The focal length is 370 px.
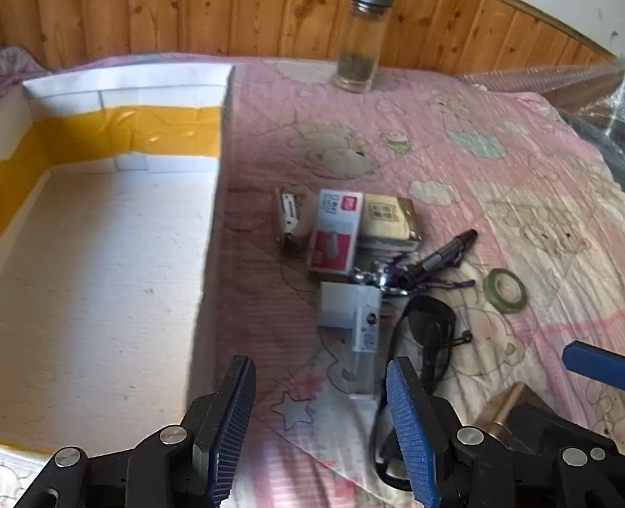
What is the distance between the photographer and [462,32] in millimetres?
596

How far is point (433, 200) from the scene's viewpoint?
39.5 centimetres

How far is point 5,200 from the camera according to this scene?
255 millimetres

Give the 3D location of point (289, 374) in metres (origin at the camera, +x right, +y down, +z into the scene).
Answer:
(-0.016, 0.083, 0.247)

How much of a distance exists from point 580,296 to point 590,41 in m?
0.73

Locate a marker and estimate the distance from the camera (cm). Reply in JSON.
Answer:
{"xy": [441, 256], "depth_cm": 31.0}

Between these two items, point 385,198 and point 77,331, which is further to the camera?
point 385,198

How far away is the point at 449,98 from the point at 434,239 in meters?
0.39

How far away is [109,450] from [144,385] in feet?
0.17

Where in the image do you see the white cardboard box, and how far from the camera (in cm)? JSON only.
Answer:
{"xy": [44, 256], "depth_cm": 27.0}

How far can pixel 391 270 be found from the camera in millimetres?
301

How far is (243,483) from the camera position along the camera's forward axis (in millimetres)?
193

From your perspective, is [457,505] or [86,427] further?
[86,427]

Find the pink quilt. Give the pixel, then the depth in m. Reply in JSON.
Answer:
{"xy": [530, 161], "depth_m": 0.510}

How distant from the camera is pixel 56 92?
0.27 m

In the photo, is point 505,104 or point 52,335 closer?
point 52,335

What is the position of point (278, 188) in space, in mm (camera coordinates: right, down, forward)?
(-33, -65, 363)

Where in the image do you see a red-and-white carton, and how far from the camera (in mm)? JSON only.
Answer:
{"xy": [335, 231], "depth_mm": 297}

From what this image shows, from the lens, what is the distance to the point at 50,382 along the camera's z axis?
0.21 m

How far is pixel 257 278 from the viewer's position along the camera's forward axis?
29.5 cm

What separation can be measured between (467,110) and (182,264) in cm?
55.2
